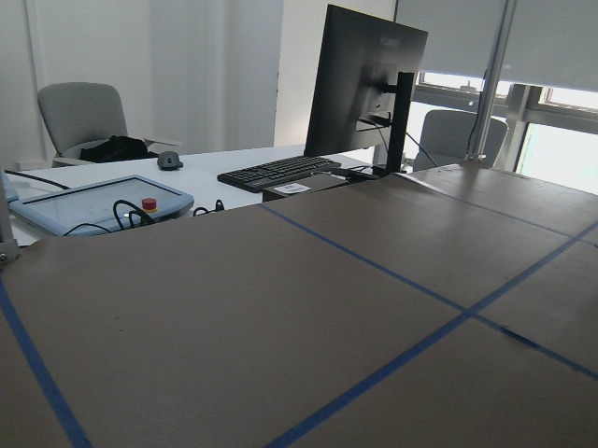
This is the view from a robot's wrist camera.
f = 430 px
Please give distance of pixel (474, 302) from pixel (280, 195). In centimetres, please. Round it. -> 47 cm
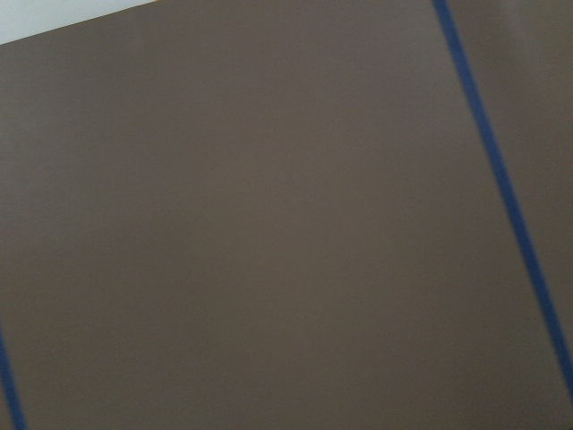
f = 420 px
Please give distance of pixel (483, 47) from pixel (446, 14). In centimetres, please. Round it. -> 4 cm
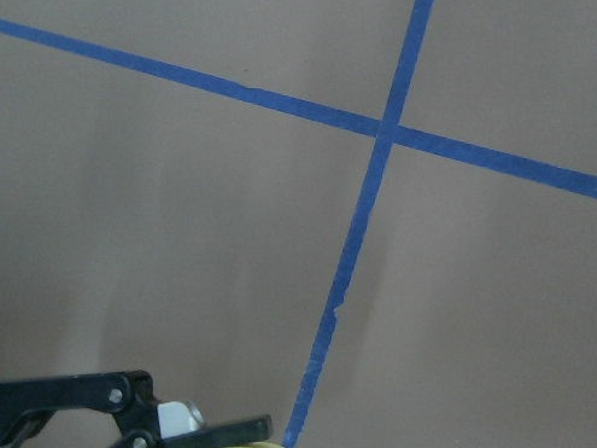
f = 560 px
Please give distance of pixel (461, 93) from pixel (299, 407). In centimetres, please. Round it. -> 20 cm
